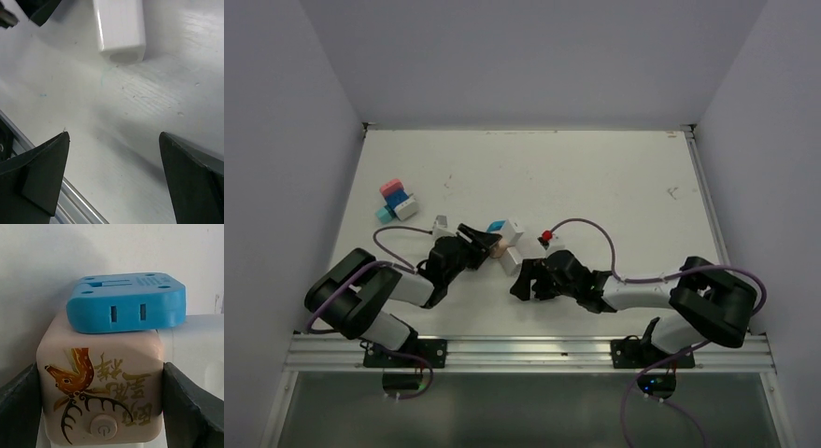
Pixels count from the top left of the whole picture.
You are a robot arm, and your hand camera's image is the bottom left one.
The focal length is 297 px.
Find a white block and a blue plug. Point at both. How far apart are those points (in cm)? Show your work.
White block: pixel (216, 355), depth ≈ 15.3 cm
Blue plug: pixel (128, 302), depth ≈ 12.6 cm
Offset across the image ≈ 5.3 cm
Depth offset = 15.3 − 12.6 = 2.7 cm
Distance = √(offset across the image² + depth offset²) = √(5.3² + 2.7²) = 5.9 cm
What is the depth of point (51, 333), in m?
0.131
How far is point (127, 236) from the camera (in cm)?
24.7
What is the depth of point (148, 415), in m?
0.136
